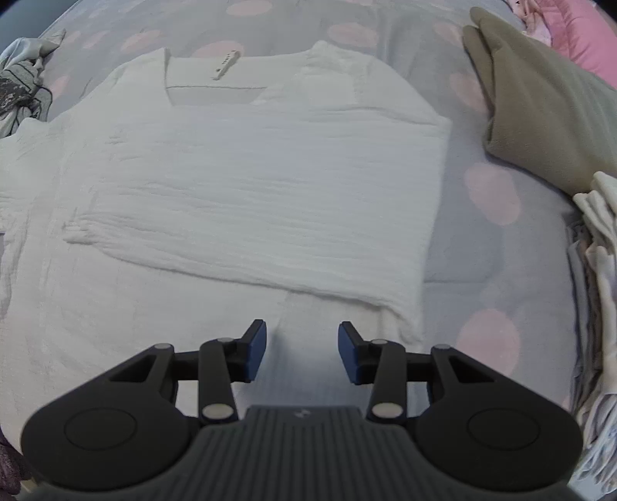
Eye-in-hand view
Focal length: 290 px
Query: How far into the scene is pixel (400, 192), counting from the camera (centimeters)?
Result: I'd say 22.2 cm.
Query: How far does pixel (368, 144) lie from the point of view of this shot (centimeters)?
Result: The camera is 23.3 cm from pixel (368, 144).
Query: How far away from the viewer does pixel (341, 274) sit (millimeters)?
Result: Roughly 209 mm.
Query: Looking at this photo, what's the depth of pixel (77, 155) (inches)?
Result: Looks like 9.6 in.
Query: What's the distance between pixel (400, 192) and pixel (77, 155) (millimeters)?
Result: Around 349 mm, point to point.
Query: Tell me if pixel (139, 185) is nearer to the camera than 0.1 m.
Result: nope
